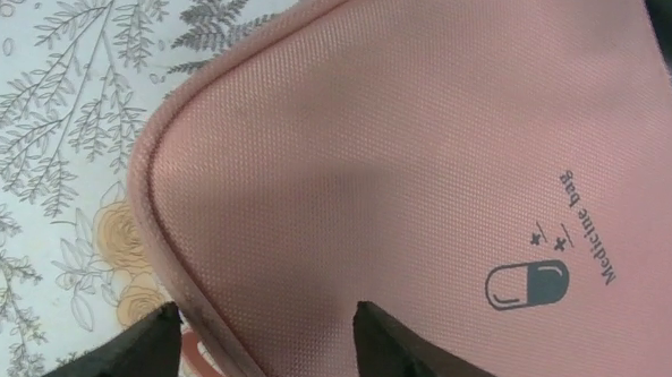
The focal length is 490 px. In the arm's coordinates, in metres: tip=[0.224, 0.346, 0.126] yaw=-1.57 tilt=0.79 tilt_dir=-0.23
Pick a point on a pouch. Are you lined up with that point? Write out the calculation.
Pouch: at (423, 156)
Where the gripper would land, going straight down: (262, 307)
Error right in the picture: about 0.061 m
Error up in the picture: about 0.049 m
Picture right, in the arm's axes = (cos(yaw), sin(yaw)) = (cos(-1.57), sin(-1.57)) = (0.001, -1.000)
Picture up, in the arm's axes = (-sin(yaw), cos(yaw)) = (1.000, 0.001)
Move = error right * picture right + error up * picture up = 0.061 * (0.001, -1.000) + 0.049 * (1.000, 0.001) = (0.049, -0.061) m
Goal = tip + move = (0.224, 0.346) + (0.049, -0.061) = (0.273, 0.285) m
Length of the move = sqrt(0.049^2 + (-0.061)^2) = 0.078 m
Lined up (within 0.02 m)? 0.078 >= 0.02, so no
